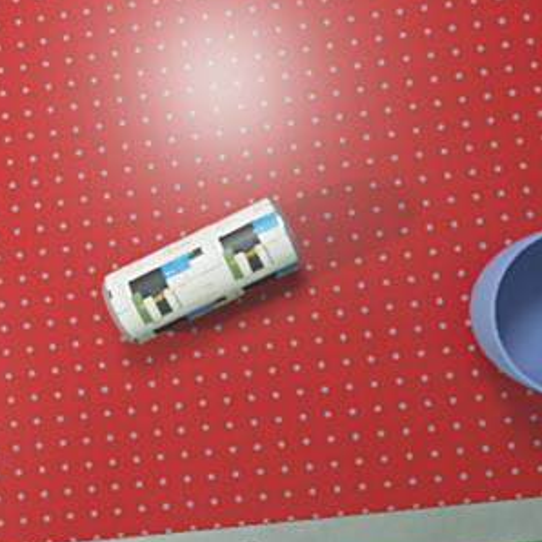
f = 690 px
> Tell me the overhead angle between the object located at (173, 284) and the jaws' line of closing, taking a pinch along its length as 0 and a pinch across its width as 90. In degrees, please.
approx. 25 deg
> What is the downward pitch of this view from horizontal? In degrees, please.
approx. 87 deg
